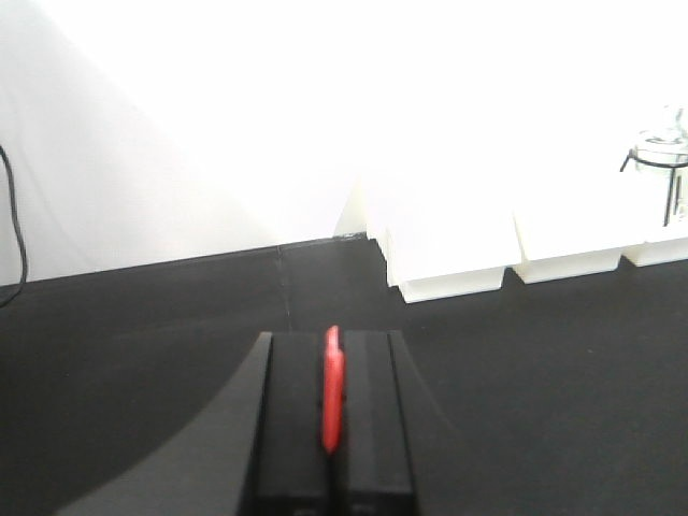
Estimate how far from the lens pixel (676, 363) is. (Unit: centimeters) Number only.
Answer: 56.1
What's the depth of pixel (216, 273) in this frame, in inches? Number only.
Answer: 31.2
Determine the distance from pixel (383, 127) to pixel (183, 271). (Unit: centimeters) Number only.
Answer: 37.2
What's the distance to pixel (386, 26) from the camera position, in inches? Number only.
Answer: 28.7
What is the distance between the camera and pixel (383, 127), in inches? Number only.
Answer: 31.3
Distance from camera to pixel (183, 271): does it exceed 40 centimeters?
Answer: Yes
